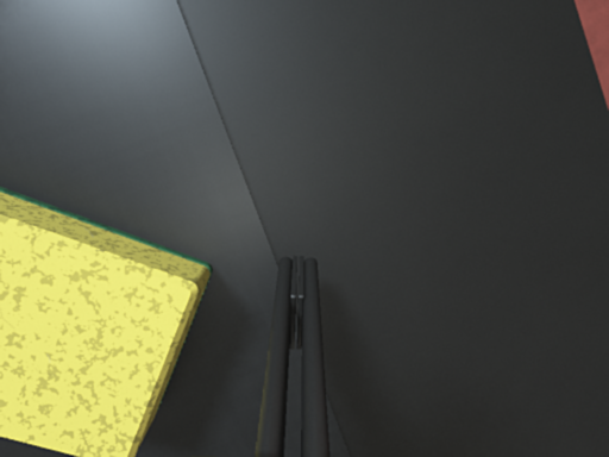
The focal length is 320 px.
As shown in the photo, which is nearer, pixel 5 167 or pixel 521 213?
pixel 5 167

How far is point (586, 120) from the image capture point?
153 millimetres

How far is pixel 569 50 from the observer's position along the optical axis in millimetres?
148

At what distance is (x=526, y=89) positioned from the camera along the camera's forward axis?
0.15 meters

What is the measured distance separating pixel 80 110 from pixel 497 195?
0.607 ft

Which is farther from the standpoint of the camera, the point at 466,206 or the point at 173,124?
the point at 466,206

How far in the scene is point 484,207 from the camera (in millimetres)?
152

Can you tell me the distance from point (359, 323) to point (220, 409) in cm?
7.6

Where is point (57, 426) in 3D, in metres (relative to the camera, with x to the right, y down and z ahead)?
(-0.083, 0.067, 0.108)

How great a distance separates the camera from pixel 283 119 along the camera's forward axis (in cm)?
13.7

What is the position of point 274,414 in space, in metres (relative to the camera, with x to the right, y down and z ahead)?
(-0.006, 0.039, 0.068)

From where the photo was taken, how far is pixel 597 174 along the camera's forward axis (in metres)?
0.16

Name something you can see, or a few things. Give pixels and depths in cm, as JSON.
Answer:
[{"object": "sponge", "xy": [87, 329], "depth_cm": 10.6}]

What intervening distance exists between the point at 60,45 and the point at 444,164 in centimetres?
16.5

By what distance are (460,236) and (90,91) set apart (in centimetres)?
17.1

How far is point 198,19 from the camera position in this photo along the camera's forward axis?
5.08 inches

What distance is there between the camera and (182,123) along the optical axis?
13.1cm
